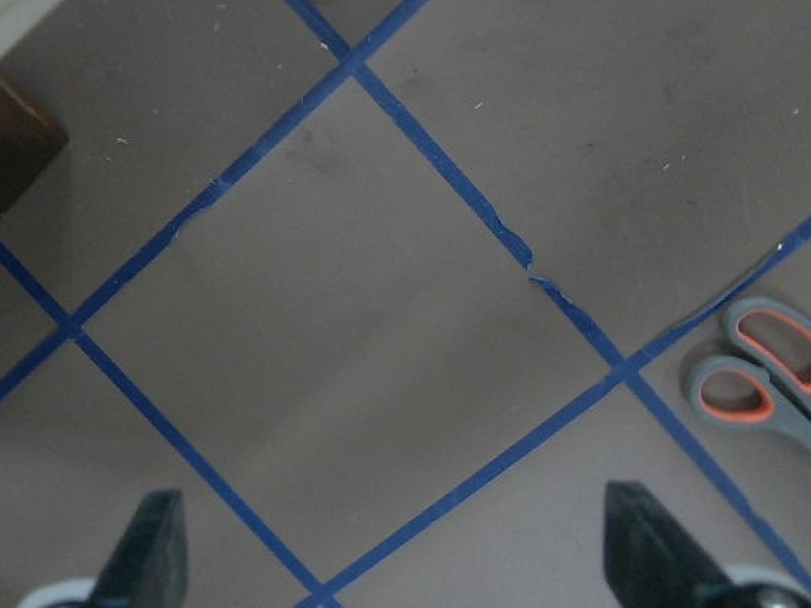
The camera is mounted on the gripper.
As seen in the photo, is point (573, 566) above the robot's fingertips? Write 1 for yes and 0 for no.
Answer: 0
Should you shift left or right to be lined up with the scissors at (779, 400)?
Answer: right
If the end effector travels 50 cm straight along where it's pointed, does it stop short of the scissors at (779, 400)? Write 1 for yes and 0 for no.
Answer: 0
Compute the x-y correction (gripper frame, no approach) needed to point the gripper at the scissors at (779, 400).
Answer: right 23.6 cm; down 4.9 cm
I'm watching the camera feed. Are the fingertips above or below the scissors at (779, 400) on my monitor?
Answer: below
